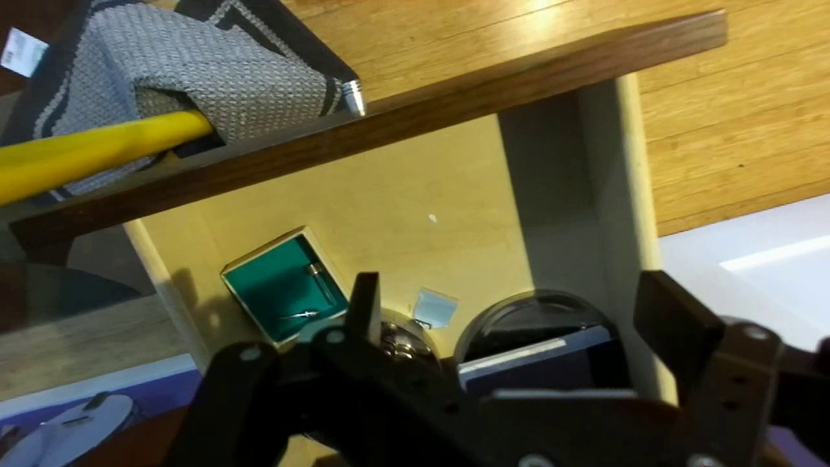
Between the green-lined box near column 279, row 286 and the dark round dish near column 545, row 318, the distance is 8.2 inches.
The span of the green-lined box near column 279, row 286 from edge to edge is 2.7 inches.
